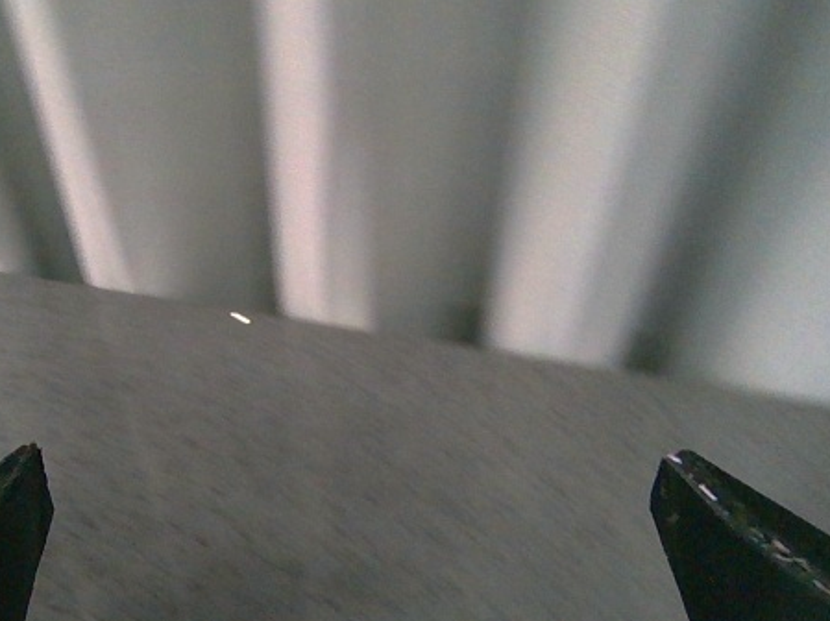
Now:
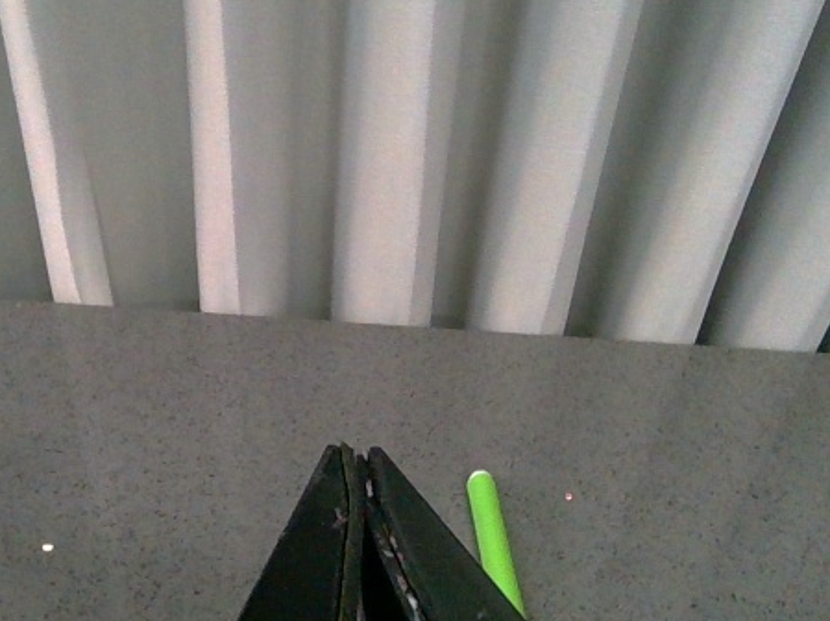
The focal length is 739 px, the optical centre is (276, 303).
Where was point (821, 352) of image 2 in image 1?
out of view
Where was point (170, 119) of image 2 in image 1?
[504, 69]
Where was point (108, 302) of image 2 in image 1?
[362, 326]
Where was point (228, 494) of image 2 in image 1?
out of view
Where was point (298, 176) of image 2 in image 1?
[705, 169]
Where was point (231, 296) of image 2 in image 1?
[556, 340]
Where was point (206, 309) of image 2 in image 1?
[506, 349]
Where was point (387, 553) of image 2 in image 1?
on the gripper
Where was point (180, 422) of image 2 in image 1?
[513, 574]
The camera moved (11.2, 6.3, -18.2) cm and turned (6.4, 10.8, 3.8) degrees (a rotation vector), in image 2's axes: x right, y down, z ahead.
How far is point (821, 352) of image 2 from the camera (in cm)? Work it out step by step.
In image 1: out of view, so can't triangulate
Depth ≈ 58.2 cm
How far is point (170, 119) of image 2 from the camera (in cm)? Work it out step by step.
In image 1: (504, 69)
Lens distortion: small
Corrected for the turn = (504, 69) rotated by (-6.4, -10.8, -3.8) degrees = (342, 155)
Parallax in x = 342 − 170 = 172 px
Pixels from centre = 342 − 276 = 66 px
Depth = (focal length × move right − pixels from centre × move ahead) ÷ parallax = (739 × 11.2 − 66 × (-18.2)) ÷ 172 = (8276.8 − (-1201.2)) ÷ 172 = 9478 ÷ 172 = 55.1 cm
